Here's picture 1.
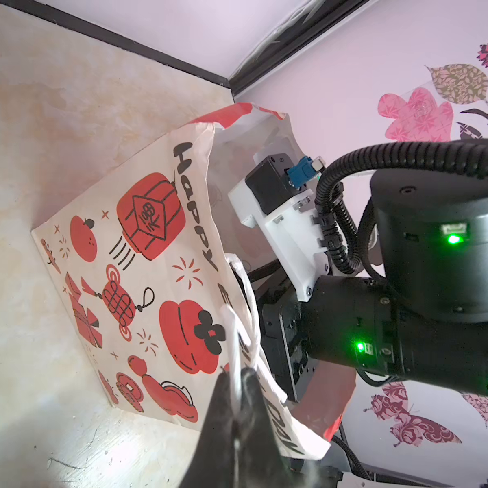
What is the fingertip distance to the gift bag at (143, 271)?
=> 127 millimetres
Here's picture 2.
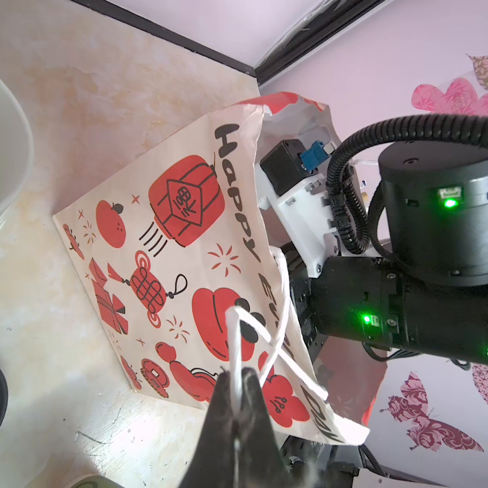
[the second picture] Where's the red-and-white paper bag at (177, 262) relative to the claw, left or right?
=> left
